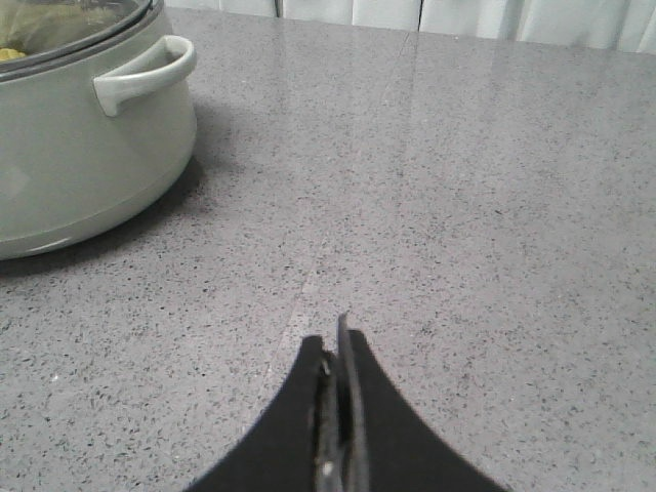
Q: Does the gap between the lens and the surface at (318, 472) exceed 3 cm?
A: Yes
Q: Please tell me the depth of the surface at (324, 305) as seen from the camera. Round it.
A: Approximately 32 cm
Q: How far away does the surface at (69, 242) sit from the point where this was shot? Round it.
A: Approximately 34 cm
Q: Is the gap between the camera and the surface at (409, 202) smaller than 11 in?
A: No
